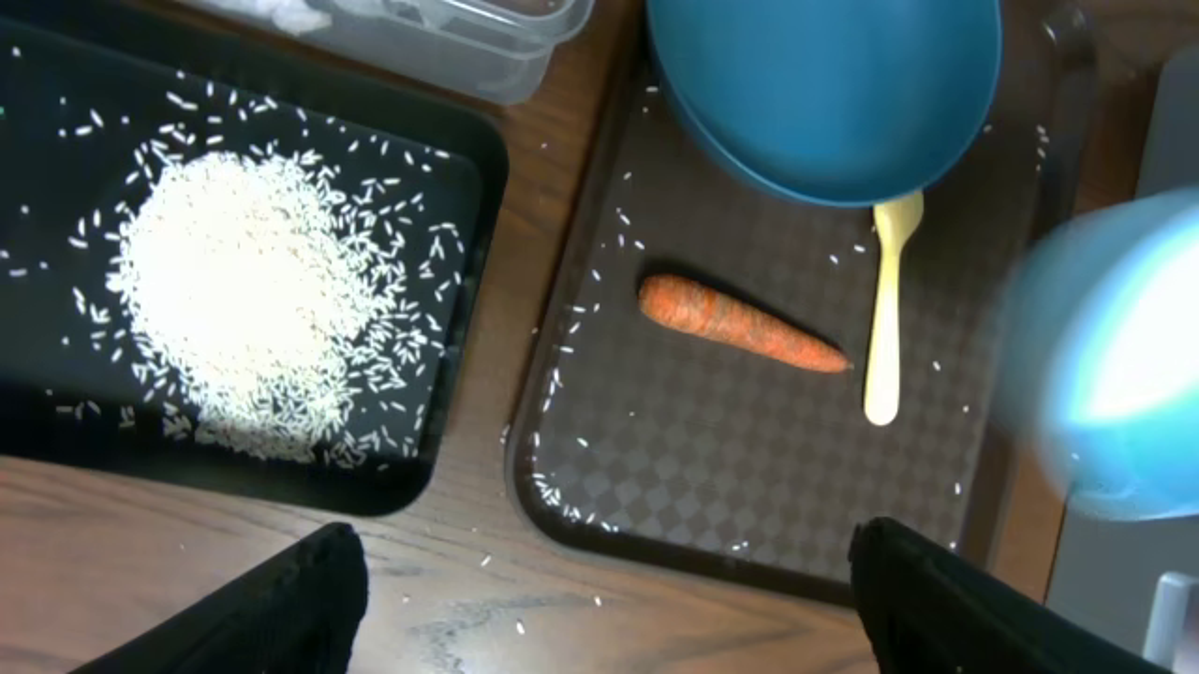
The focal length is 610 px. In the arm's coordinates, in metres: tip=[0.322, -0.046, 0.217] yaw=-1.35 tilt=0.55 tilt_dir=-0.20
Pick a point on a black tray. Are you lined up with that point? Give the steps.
Black tray: pixel (403, 178)
Going straight down, the gripper lands at: (493, 420)
Gap right in the picture ≈ -0.048 m
Gap up in the picture ≈ 0.121 m
Picture right, in the arm's axes = (cos(yaw), sin(yaw)) = (cos(-1.35), sin(-1.35)) = (0.219, -0.976)
Picture up, in the arm's axes = (-sin(yaw), cos(yaw)) = (0.976, 0.219)
Move = gap right × picture right + gap up × picture up = -0.048 × (0.219, -0.976) + 0.121 × (0.976, 0.219) = (0.108, 0.073) m
Goal = tip + move = (0.322, -0.046) + (0.108, 0.073) = (0.430, 0.027) m
Distance to move = √(0.108² + 0.073²) = 0.130 m
Lined up (within 0.02 m)? 0.130 ≥ 0.02, so no
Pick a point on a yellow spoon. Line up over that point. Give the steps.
Yellow spoon: pixel (888, 300)
Going straight down, the gripper lands at: (493, 420)
Gap right in the picture ≈ 0.229 m
Gap up in the picture ≈ 0.071 m
Picture right, in the arm's axes = (cos(yaw), sin(yaw)) = (cos(-1.35), sin(-1.35)) = (0.219, -0.976)
Picture up, in the arm's axes = (-sin(yaw), cos(yaw)) = (0.976, 0.219)
Move = gap right × picture right + gap up × picture up = 0.229 × (0.219, -0.976) + 0.071 × (0.976, 0.219) = (0.119, -0.208) m
Goal = tip + move = (0.322, -0.046) + (0.119, -0.208) = (0.441, -0.254) m
Distance to move = √(0.119² + (-0.208)²) = 0.240 m
Already lined up (within 0.02 m)? 0.240 ≥ 0.02, so no
